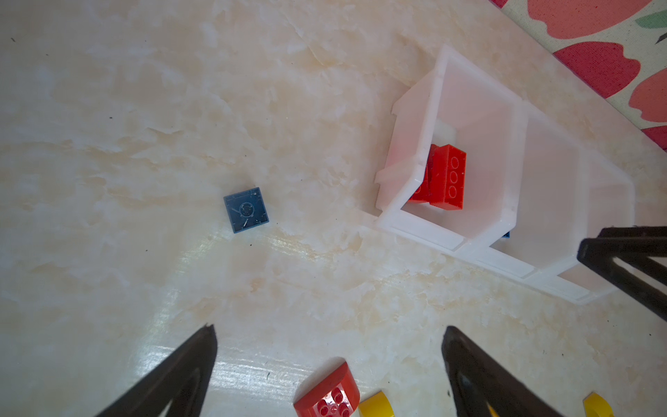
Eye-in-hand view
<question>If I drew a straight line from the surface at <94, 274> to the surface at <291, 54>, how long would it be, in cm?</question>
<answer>27.0cm.</answer>
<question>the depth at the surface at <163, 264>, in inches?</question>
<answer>8.1in.</answer>
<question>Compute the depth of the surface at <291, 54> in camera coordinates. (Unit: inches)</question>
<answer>10.4in.</answer>
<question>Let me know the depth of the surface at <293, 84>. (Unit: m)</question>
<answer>0.262m.</answer>
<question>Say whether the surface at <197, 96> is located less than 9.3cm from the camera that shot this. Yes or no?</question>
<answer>No.</answer>
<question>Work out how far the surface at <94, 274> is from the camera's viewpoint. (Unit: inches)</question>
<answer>7.5in.</answer>
